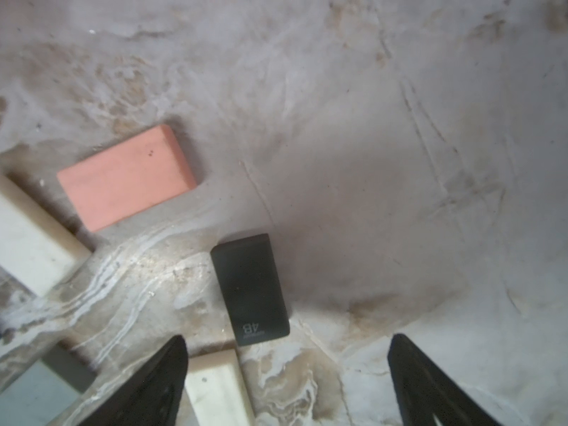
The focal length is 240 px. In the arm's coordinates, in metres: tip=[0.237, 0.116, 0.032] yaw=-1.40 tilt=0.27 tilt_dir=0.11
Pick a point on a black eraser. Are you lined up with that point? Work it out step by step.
Black eraser: pixel (251, 289)
Where the gripper would land: (290, 327)
Error right in the picture ≈ -0.017 m
Error up in the picture ≈ 0.018 m
Picture right, in the arm's axes = (cos(yaw), sin(yaw)) = (cos(-1.40), sin(-1.40)) = (0.170, -0.985)
Picture up, in the arm's axes = (-sin(yaw), cos(yaw)) = (0.985, 0.170)
Move = error right × picture right + error up × picture up = -0.017 × (0.170, -0.985) + 0.018 × (0.985, 0.170) = (0.015, 0.020) m
New position = tip + move = (0.237, 0.116) + (0.015, 0.020) = (0.252, 0.136) m
Length of the move = √(0.015² + 0.020²) = 0.025 m
Lined up (within 0.02 m)? 0.025 ≥ 0.02, so no
